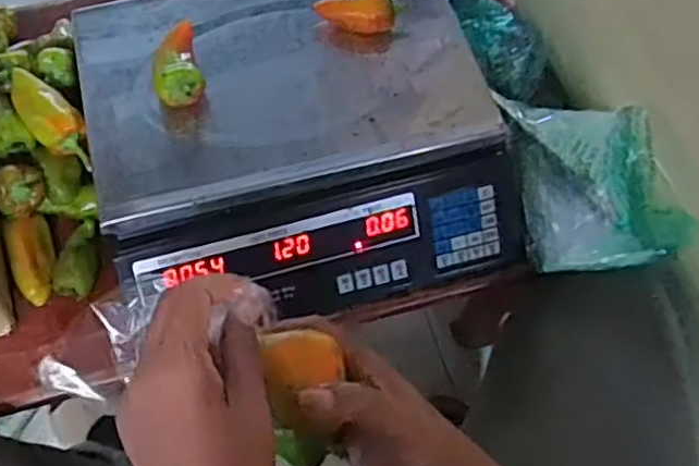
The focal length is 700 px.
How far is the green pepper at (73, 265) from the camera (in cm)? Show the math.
Edges: (89, 221), (70, 299)
Physical span: about 7.2 cm
Span in pixels = sqrt((89 - 70)^2 + (299 - 221)^2) = 80 px
Distance from the camera = focal length * physical span / span in pixels = 700 * 7.2 / 80 = 63.0 cm
